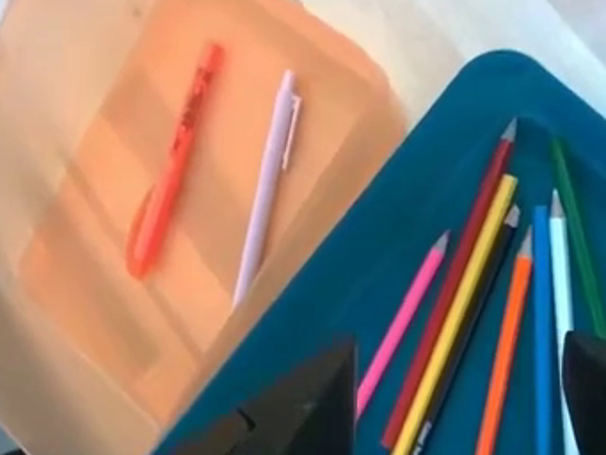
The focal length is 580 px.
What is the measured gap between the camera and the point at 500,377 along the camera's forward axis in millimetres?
253

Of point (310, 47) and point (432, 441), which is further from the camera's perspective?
point (310, 47)

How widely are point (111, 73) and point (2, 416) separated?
0.197 meters

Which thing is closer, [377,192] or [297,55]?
[377,192]

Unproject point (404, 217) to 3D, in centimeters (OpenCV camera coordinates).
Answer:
(5.0, -0.5, 27.7)

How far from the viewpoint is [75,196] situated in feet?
1.250

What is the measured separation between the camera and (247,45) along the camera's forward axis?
32.4cm

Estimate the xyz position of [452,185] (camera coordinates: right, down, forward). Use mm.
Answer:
(72, -20, 269)

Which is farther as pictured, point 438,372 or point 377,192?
point 438,372

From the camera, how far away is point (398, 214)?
27.4 cm

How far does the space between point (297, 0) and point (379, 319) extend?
17.1 cm

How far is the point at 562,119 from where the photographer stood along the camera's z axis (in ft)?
0.741

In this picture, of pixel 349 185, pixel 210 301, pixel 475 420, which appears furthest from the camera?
pixel 210 301

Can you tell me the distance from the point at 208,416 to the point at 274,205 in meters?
0.112

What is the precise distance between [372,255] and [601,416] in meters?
0.206

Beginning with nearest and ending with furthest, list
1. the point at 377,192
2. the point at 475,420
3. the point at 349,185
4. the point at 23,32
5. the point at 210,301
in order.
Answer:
the point at 377,192
the point at 475,420
the point at 349,185
the point at 210,301
the point at 23,32

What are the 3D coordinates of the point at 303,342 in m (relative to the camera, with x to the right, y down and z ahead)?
(0.001, 0.060, 0.302)

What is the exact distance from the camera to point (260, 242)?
0.317 m

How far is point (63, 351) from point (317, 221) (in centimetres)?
19.3

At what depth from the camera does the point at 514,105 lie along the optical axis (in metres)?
0.246

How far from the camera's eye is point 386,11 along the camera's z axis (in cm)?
28.9

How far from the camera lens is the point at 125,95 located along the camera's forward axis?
1.191 feet

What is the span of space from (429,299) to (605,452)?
199mm
